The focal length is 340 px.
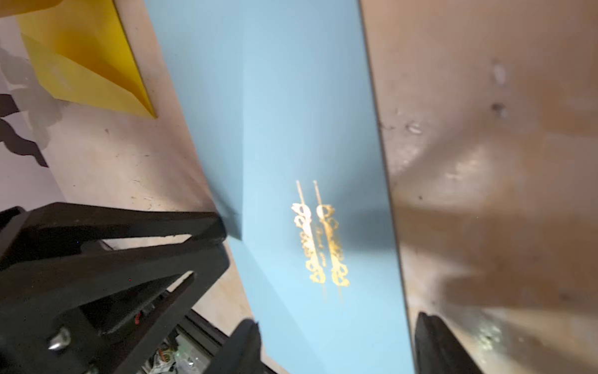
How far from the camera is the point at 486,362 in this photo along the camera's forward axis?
0.321ft

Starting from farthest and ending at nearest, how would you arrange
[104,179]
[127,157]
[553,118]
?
[104,179] > [127,157] > [553,118]

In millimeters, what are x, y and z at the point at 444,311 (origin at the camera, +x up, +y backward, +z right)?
(-35, -101, 44)

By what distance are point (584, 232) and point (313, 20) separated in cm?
7.8

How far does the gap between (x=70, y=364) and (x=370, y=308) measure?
0.119m

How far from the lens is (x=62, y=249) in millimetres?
175

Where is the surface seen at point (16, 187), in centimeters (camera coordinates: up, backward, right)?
(0.4, -64.4, -47.9)

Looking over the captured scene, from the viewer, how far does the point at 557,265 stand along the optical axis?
2.74 inches

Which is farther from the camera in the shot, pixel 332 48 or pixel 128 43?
pixel 128 43

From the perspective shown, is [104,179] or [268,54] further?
[104,179]

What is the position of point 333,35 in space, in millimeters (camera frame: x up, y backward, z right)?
(37, -85, 9)

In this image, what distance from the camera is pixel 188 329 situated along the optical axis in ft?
1.177

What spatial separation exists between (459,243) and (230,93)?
9.5 centimetres

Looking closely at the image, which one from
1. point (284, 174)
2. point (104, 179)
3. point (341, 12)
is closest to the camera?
point (341, 12)

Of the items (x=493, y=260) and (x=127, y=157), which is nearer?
(x=493, y=260)

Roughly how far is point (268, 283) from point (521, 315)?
0.405 ft

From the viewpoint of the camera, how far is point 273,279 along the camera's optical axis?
6.90 inches

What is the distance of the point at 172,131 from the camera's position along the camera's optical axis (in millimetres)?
185

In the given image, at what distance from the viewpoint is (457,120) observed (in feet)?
0.233

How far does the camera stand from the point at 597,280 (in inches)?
2.56

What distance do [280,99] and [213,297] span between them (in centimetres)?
18.8

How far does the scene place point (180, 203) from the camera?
22.6cm

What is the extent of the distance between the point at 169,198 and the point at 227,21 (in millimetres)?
149
